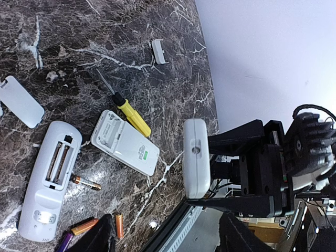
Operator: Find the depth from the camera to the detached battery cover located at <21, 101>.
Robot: ~0.146 m.
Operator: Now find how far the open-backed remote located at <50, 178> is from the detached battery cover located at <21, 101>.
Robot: ~0.088 m.
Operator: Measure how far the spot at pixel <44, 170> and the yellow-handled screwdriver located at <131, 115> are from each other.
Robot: ~0.155 m.
